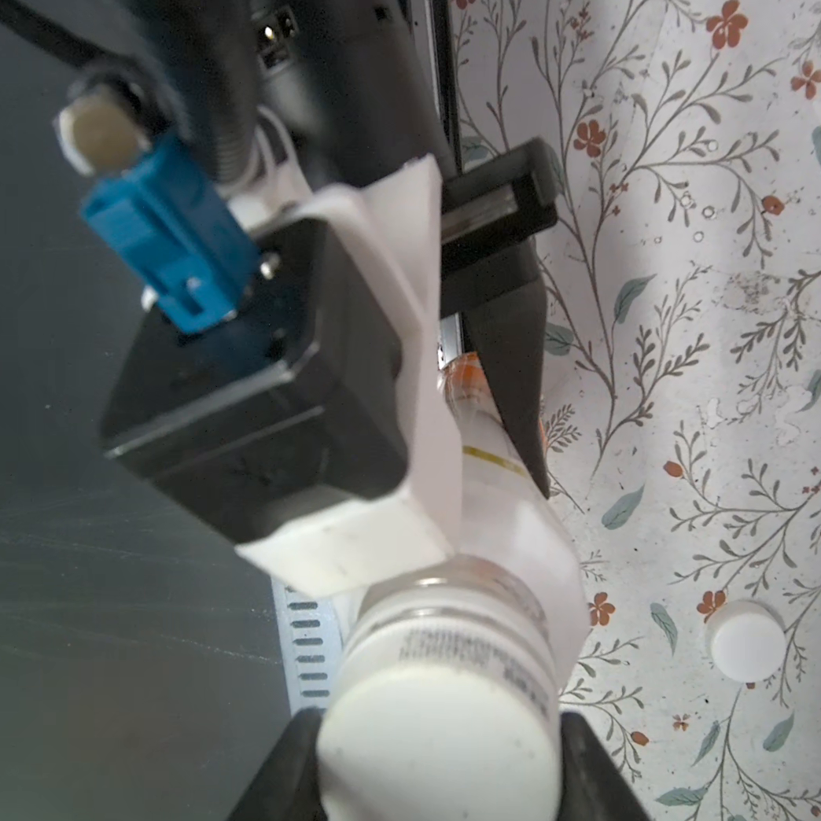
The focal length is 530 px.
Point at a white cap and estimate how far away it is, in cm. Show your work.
Location: (747, 639)
Opposite edges: (746, 600), (746, 682)
Span in the image = 682 - 600 = 82 px
True span ~ 4.3 cm
Depth = focal length * true span / span in the image = 530 * 4.3 / 82 = 27.8 cm
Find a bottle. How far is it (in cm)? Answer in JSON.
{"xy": [438, 747], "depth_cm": 7.5}
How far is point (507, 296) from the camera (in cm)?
13.0
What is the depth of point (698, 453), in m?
0.29
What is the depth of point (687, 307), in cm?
27.6
